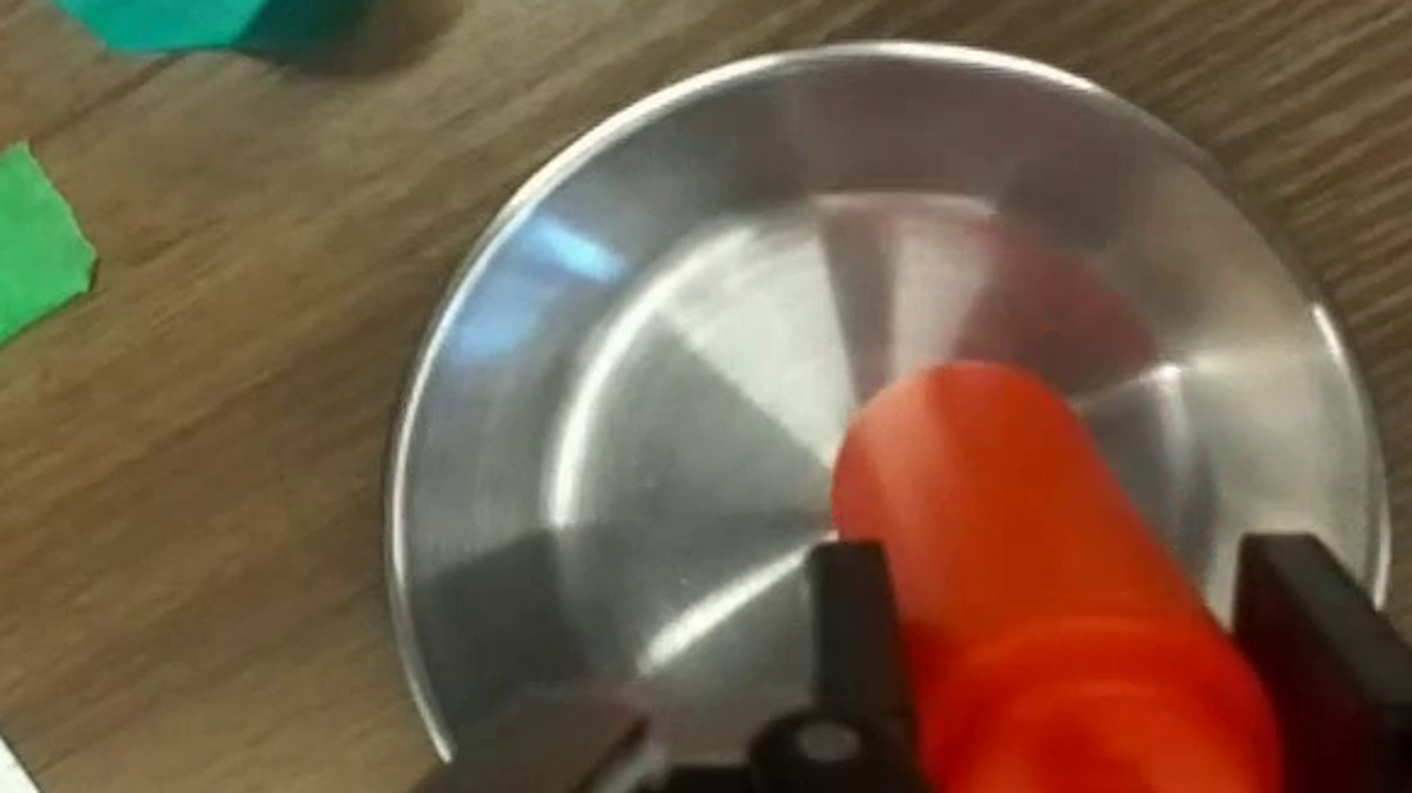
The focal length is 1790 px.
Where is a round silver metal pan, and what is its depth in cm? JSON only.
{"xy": [673, 422], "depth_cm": 27.0}
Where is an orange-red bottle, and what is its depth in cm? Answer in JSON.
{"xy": [1048, 640], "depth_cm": 14.5}
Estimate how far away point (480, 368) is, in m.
0.254
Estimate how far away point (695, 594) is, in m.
0.277
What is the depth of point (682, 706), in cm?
27.9
